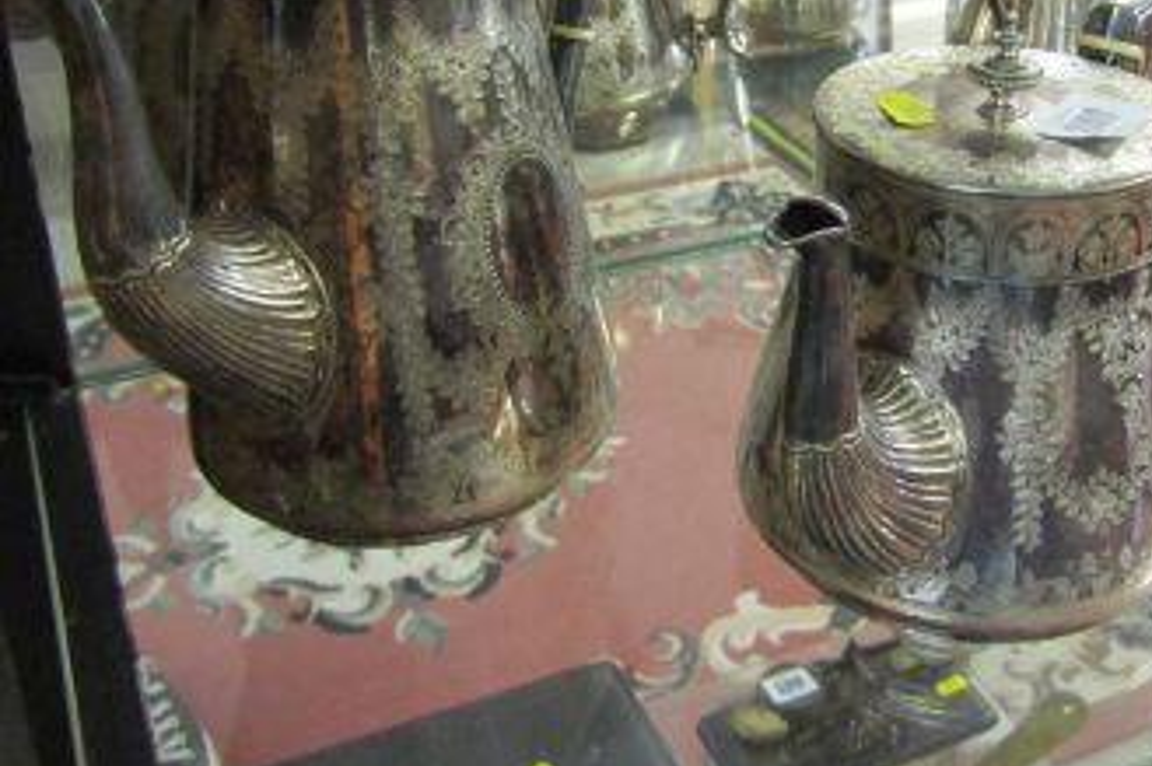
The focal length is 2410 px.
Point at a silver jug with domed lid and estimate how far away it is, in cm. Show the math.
Position in the image: (985, 344)
Edges: (971, 638), (999, 8)
Size in pixels = √((999 − 971)² + (638 − 8)²) = 631 px
True size ≈ 17.6 cm
Distance from the camera = focal length × true size ÷ size in pixels = 2410 × 17.6 ÷ 631 = 67.2 cm
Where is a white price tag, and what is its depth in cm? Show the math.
Position in the image: (1087, 120)
Edges: (1031, 120), (1146, 117)
Size in pixels = √((1146 − 1031)² + (120 − 117)²) = 115 px
True size ≈ 3.3 cm
Distance from the camera = focal length × true size ÷ size in pixels = 2410 × 3.3 ÷ 115 = 69.2 cm
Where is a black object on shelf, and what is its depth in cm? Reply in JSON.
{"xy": [481, 764], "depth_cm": 76.9}
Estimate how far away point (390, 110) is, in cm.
66.4
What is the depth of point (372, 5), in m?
0.654
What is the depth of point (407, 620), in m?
0.818
